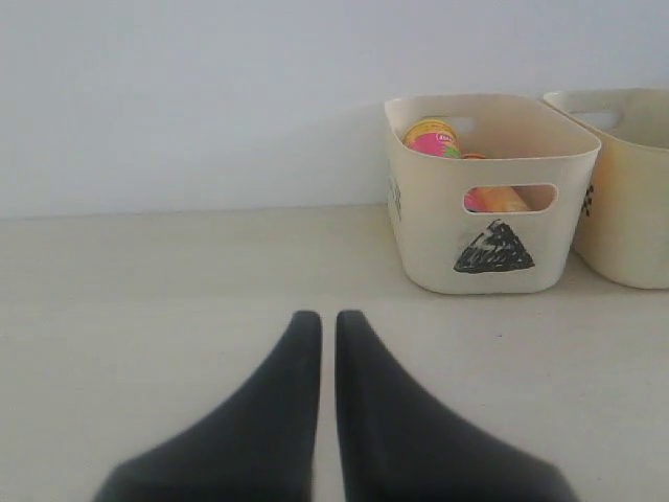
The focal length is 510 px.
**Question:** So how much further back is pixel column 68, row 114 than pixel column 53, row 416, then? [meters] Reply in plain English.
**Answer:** Close to 0.237 meters.

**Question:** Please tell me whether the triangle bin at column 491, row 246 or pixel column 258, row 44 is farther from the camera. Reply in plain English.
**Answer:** Farther: pixel column 258, row 44

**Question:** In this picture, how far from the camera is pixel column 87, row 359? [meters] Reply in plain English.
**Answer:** About 0.432 meters.

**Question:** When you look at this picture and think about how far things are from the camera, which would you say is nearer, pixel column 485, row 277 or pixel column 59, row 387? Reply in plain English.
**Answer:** It looks like pixel column 59, row 387 is nearer.

